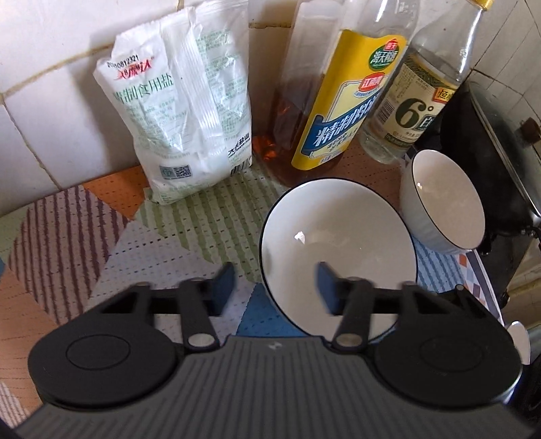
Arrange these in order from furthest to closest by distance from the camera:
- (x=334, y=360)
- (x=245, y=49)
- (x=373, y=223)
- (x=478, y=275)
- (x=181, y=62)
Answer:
(x=478, y=275) → (x=373, y=223) → (x=245, y=49) → (x=181, y=62) → (x=334, y=360)

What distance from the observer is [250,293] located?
7.62 inches

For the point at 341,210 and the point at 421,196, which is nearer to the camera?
the point at 341,210

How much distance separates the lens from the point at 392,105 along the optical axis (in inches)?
8.54

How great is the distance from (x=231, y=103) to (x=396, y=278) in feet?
0.547

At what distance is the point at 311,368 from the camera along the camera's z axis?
2.04 inches

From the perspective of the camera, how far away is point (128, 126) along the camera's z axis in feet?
0.433

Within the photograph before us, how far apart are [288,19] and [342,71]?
0.230ft

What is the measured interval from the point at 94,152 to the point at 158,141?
92 mm

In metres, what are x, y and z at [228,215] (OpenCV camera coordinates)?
(-0.039, 0.002, 0.219)

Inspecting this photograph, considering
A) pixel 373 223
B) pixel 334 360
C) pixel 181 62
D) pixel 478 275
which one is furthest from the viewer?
pixel 478 275

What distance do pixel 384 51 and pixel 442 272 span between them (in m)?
0.239

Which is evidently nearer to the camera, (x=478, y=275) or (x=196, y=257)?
(x=196, y=257)

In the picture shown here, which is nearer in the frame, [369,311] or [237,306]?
[369,311]

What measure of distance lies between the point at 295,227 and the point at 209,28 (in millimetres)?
146

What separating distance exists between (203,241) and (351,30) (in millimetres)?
185

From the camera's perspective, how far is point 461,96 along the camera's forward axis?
0.874 ft

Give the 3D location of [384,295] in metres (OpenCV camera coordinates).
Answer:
(0.041, 0.031, 0.084)

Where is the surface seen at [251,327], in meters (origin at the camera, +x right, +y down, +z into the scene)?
(-0.017, 0.088, 0.182)

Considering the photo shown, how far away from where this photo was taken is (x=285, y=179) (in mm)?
231

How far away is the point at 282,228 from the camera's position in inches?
6.63

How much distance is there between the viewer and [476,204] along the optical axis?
0.728 feet

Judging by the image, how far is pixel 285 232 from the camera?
0.558 feet
